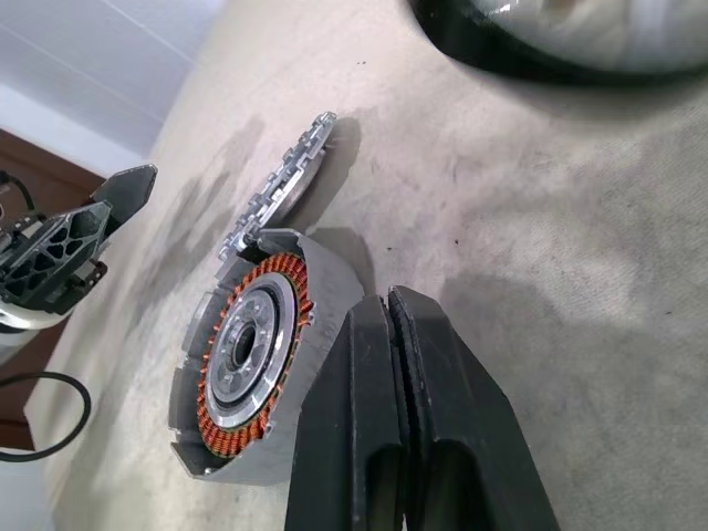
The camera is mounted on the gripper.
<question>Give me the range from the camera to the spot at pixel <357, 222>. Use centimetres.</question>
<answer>17.2 cm</answer>
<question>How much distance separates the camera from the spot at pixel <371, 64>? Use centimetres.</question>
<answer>21.2 cm</answer>
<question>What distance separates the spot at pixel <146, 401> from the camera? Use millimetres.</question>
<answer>265 mm</answer>
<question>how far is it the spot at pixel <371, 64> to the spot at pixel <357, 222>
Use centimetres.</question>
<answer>9.1 cm</answer>
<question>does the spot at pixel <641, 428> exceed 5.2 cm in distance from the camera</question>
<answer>Yes</answer>
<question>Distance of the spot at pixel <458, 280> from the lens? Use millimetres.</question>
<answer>122 mm</answer>
